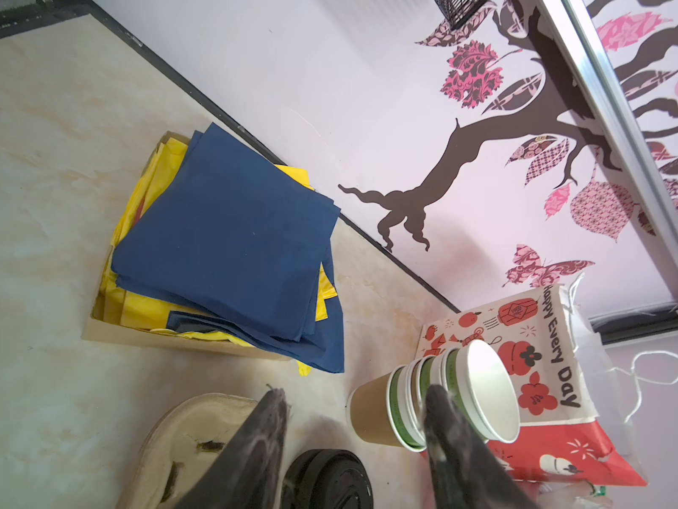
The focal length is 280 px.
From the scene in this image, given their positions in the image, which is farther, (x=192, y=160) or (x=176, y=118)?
(x=176, y=118)

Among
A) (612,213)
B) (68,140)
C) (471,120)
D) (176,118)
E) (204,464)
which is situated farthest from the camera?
(612,213)

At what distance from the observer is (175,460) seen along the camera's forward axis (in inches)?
9.42

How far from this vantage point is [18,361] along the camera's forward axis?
0.766 ft

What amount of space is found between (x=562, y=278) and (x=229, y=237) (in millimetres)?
737

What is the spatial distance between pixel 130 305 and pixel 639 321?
1.010m

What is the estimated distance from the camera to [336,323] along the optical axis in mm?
358

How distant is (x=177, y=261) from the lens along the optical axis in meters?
0.293

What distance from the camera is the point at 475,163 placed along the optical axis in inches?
19.26

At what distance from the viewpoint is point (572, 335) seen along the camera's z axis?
0.327 m

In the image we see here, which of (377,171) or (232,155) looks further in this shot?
(377,171)

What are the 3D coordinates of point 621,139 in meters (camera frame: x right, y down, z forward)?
(0.402, -0.153, 0.376)

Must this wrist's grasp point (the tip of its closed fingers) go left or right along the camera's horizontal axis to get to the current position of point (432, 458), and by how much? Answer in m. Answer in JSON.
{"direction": "right", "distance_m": 0.024}

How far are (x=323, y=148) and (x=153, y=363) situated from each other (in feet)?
1.274

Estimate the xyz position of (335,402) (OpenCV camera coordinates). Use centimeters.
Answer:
(-0.3, 18.8, 39.7)

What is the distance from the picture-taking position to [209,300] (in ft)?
0.966

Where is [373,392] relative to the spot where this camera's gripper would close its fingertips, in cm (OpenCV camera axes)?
(4.0, 11.4, 26.6)

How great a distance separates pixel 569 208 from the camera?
1.696 feet

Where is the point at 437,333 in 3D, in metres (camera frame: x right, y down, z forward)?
(0.187, 0.137, 0.530)

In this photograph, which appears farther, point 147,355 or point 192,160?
point 192,160

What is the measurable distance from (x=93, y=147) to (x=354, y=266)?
38.5 centimetres

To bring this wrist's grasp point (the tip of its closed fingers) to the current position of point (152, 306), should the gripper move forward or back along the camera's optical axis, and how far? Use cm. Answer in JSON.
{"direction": "forward", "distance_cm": 17.4}

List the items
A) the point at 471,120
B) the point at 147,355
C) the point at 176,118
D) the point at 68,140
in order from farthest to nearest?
the point at 471,120, the point at 176,118, the point at 68,140, the point at 147,355

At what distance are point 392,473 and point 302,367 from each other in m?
0.224

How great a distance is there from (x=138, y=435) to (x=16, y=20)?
1.483 feet

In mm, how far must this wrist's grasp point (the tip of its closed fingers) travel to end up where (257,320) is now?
242

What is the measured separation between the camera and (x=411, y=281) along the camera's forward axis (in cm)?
63.5
